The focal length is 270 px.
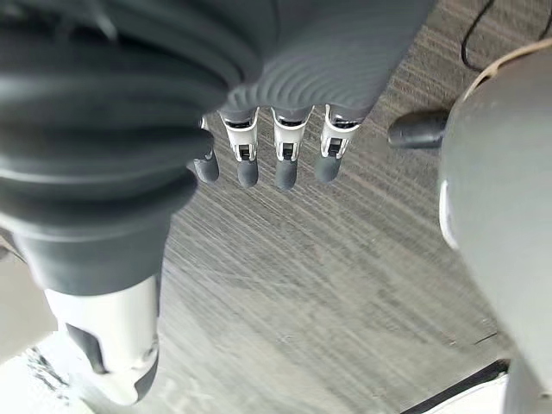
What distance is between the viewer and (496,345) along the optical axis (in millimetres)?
624

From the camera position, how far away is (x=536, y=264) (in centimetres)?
9.9

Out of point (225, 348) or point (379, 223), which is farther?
point (225, 348)

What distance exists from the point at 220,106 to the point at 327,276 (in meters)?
0.770

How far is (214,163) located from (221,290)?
0.946 metres

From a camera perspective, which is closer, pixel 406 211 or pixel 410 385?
pixel 406 211

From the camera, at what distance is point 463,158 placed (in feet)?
0.468

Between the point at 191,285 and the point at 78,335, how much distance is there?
1191 mm

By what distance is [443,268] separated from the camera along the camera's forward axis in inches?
24.36

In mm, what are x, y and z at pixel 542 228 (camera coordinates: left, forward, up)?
(-102, 97, -2)

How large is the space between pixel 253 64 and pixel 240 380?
1.460 metres

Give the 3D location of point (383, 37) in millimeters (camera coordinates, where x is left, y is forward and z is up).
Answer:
(-34, 76, 51)

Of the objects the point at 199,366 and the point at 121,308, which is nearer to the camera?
the point at 121,308

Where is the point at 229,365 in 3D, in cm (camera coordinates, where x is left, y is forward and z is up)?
(15.2, 128.0, -67.3)

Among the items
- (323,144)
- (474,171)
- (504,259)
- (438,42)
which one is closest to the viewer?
(504,259)

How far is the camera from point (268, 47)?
0.068 meters

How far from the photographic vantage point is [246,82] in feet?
0.249

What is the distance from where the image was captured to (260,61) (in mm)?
71

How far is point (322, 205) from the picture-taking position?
0.711m

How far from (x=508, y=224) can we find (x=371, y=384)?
3.106 feet

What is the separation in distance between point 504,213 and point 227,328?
1.182 meters

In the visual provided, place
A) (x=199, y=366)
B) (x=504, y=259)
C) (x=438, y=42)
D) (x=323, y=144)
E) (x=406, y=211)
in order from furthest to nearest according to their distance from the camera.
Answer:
1. (x=199, y=366)
2. (x=406, y=211)
3. (x=438, y=42)
4. (x=323, y=144)
5. (x=504, y=259)

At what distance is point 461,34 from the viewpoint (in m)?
0.463
